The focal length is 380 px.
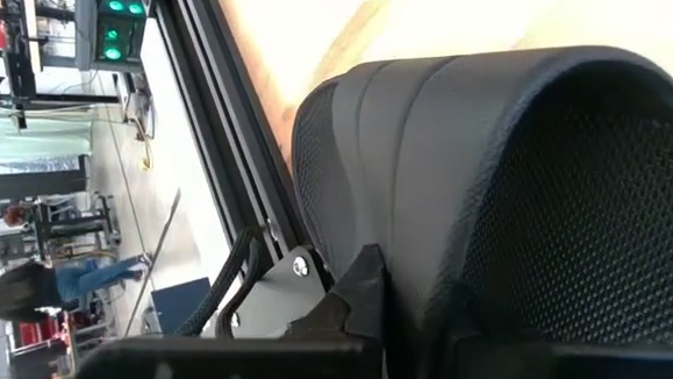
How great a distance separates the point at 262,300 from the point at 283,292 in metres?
0.03

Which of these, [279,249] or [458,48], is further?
[279,249]

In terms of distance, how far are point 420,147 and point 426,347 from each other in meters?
0.04

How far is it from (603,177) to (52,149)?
17.728ft

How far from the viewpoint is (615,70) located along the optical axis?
0.255ft

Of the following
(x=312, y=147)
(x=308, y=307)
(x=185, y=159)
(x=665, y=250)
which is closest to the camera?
(x=665, y=250)

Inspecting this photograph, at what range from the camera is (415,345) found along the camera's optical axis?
6.7 centimetres

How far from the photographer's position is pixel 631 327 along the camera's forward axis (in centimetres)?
9.8

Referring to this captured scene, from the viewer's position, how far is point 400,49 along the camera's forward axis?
0.494ft

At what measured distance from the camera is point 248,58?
244 mm

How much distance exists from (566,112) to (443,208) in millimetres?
51

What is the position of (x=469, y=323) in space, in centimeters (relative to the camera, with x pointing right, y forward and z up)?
(2.2, 6.1, -2.2)

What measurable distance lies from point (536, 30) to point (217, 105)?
19.7 cm

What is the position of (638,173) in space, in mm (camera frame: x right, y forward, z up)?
(77, 93, 4)

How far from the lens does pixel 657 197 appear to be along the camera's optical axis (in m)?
0.09

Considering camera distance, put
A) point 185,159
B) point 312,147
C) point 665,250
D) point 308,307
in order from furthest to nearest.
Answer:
point 185,159 → point 308,307 → point 312,147 → point 665,250

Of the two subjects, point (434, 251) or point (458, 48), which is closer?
point (434, 251)

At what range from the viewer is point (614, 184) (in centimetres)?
9.7

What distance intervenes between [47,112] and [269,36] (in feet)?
16.48

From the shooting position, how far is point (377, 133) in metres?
0.11

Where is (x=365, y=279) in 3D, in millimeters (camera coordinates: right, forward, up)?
(6, 79, -19)

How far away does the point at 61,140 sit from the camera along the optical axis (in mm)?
4351

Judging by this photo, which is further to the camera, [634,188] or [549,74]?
[634,188]
